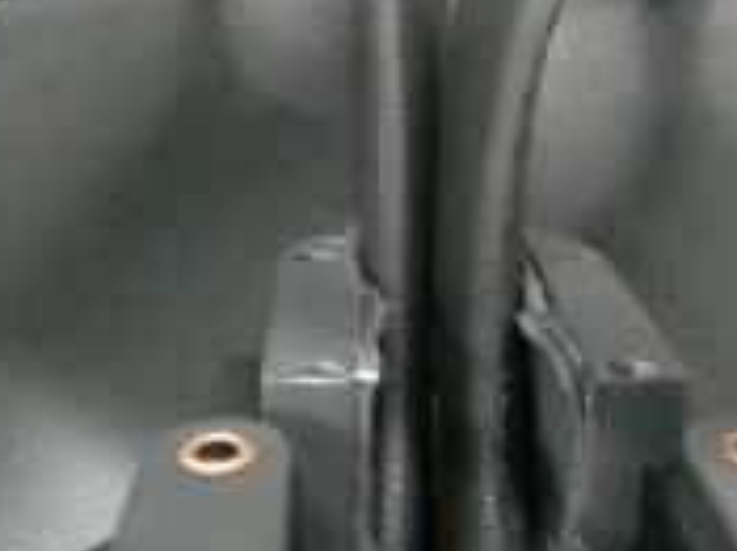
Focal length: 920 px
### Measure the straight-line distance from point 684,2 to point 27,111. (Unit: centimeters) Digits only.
13.6

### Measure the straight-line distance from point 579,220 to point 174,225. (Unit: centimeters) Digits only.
7.5

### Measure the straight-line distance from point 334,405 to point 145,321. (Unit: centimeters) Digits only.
9.6

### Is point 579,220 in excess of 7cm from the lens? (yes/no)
yes

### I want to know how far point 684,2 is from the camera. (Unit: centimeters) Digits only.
18.2

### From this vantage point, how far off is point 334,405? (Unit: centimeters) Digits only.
7.7

